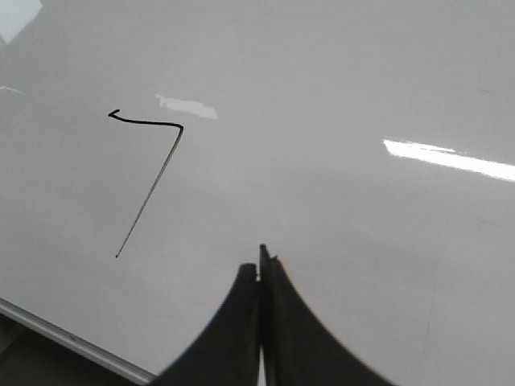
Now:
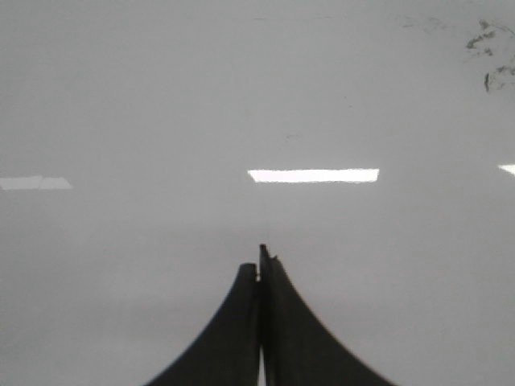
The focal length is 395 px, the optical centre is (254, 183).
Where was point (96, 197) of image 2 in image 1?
[280, 225]
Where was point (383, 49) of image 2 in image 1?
out of view
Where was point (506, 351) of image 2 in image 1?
out of view
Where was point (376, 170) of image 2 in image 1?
out of view
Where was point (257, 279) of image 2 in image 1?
on the gripper
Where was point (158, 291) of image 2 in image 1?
hidden
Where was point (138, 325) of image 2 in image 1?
hidden
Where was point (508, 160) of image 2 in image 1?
out of view
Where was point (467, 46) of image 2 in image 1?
out of view
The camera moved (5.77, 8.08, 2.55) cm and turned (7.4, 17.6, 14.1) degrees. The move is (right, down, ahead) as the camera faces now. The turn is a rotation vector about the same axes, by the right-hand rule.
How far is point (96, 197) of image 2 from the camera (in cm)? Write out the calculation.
Same point in image 1: (280, 225)
Lens distortion: small
With the camera's turn undone = (280, 225) rotated by (-7.4, -17.6, -14.1) degrees = (174, 286)
Parallax in y = 286 − 197 = 89 px
Pixels from centre = 286 − 183 = 103 px
Depth = (focal length × move down − pixels from centre × move ahead) / parallax = (395 × 8.08 − 103 × 2.55) / 89 = (3191.6 − 262.65) / 89 = 2928.95 / 89 = 32.9 cm
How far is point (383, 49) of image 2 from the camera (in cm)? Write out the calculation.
Same point in image 1: out of view, so can't triangulate
Depth ≈ 32.8 cm
